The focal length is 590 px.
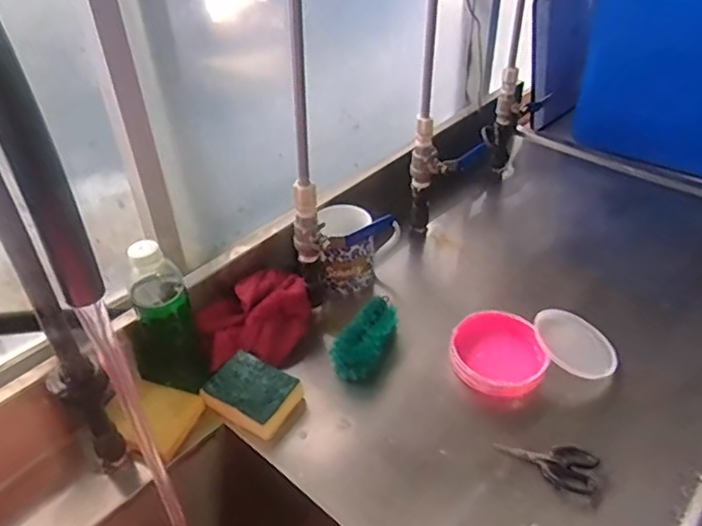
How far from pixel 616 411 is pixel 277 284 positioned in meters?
0.440

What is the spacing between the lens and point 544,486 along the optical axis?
628 millimetres

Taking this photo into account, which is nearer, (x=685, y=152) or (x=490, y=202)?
(x=490, y=202)

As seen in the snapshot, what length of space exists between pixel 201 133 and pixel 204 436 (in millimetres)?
398

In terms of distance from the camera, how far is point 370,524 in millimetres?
595

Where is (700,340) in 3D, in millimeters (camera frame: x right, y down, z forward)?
(462, 102, 773)

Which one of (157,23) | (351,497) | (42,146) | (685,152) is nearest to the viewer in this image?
(42,146)

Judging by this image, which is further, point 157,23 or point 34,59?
point 157,23

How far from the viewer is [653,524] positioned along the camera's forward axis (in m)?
0.589

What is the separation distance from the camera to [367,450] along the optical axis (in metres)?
0.674

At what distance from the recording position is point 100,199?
74.1 centimetres

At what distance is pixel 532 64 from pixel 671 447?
81.4 cm

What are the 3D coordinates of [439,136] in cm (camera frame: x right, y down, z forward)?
(17.2, -24.8, 114.5)

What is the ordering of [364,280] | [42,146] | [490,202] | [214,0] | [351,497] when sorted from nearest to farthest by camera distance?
[42,146]
[351,497]
[364,280]
[490,202]
[214,0]

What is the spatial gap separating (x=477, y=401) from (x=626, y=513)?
19.4 cm

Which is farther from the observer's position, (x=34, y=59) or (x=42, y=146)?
(x=34, y=59)

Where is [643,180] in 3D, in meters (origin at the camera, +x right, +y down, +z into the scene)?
(0.526, -0.148, 1.048)

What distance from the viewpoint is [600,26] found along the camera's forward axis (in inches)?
44.91

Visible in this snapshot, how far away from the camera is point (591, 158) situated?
1.130m

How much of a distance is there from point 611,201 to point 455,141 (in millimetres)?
304

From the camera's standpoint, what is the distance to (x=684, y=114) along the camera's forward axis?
1191mm

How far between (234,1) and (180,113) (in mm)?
1501

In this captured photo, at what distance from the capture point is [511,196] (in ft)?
3.619
